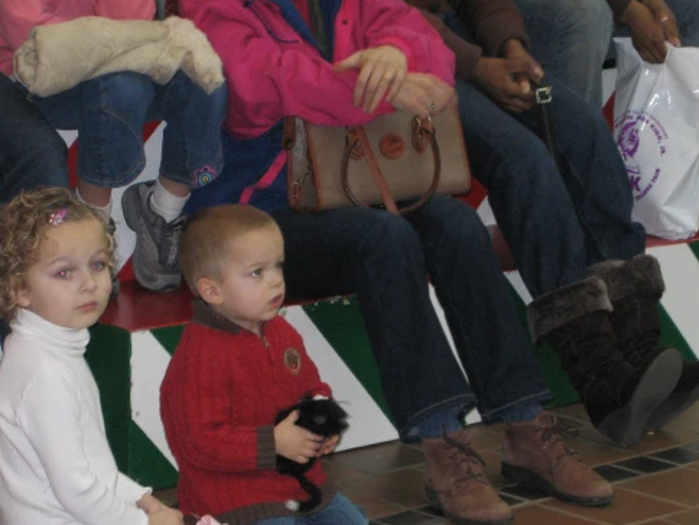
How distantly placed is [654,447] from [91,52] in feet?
6.11

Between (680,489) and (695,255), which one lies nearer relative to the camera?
(680,489)

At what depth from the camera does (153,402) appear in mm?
6511

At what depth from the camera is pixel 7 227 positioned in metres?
5.18

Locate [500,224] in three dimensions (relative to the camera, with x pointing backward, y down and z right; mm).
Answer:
(-7197, -95, 381)

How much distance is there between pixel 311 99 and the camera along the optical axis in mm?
6458

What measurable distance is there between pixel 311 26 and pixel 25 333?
197 cm

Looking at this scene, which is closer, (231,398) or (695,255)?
(231,398)

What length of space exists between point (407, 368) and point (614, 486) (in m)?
0.72

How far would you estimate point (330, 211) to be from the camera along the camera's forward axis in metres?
6.54

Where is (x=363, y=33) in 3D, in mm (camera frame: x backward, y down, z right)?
(-6979, -559, 34)

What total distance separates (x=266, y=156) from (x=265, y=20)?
33 cm

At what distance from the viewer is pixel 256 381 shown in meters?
5.80

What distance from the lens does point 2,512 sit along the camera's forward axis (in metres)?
5.25

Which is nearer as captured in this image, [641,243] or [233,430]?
[233,430]

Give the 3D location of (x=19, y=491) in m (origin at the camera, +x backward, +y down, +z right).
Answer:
(-5.14, 0.41, -0.60)

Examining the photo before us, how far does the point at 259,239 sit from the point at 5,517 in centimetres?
88

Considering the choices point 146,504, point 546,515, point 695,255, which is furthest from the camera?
point 695,255

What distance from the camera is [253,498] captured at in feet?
18.9

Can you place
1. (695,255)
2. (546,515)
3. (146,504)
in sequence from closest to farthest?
(146,504) → (546,515) → (695,255)

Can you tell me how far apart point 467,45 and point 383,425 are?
3.36 feet

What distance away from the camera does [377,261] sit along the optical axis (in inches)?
249

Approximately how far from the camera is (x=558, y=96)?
7513 millimetres
